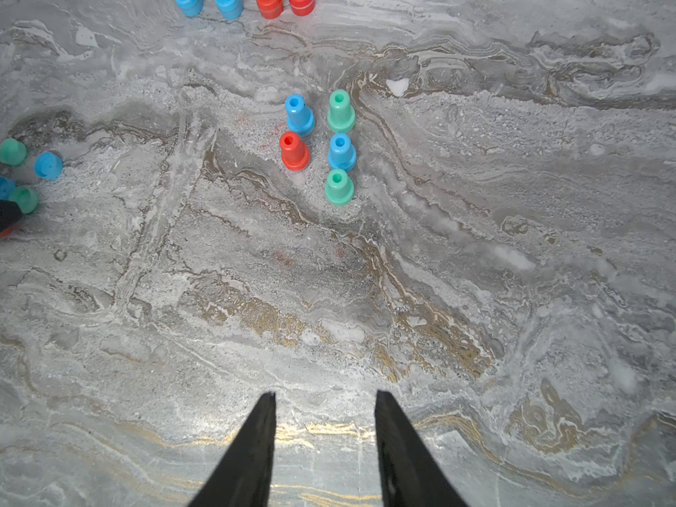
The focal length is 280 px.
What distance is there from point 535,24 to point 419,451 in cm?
35.7

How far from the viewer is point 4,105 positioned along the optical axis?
1.006 ft

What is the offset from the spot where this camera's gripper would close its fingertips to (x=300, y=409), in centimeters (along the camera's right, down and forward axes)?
(-3.0, 7.5, 14.8)

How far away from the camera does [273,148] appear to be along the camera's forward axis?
10.84 inches

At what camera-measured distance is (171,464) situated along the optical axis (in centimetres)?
24.7

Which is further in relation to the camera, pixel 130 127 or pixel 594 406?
pixel 130 127

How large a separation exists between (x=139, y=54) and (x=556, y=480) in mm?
534

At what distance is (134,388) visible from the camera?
25.7 centimetres

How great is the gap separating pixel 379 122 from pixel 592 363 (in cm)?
25.7

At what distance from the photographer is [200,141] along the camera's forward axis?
0.28 metres

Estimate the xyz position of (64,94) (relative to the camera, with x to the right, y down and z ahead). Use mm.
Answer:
(-305, -165, 302)

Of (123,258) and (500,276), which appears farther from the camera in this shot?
(123,258)

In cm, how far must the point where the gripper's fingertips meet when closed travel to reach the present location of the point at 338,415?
16.5

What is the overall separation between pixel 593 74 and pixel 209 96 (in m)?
0.36

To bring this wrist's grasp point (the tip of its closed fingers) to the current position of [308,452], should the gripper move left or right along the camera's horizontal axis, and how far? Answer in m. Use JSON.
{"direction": "left", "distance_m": 0.023}

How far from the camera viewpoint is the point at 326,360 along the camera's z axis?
24.8 centimetres

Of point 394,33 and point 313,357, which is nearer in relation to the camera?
point 313,357

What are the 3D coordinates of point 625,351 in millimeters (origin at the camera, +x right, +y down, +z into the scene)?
(224, 71, 230)

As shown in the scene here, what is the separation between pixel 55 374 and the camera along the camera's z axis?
26.4cm

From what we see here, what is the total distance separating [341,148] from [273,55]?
141 millimetres

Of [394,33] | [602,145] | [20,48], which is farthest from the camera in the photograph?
[20,48]

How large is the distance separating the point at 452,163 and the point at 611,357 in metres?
0.19

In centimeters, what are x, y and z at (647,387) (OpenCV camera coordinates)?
(23.5, 9.5, 22.7)

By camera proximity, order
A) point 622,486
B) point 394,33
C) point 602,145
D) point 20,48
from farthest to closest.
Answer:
point 20,48 → point 394,33 → point 602,145 → point 622,486

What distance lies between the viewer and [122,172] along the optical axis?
285 mm

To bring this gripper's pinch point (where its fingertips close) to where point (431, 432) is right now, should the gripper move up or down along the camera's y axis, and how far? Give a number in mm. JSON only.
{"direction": "down", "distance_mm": 86}

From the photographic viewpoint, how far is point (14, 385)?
26.6 cm
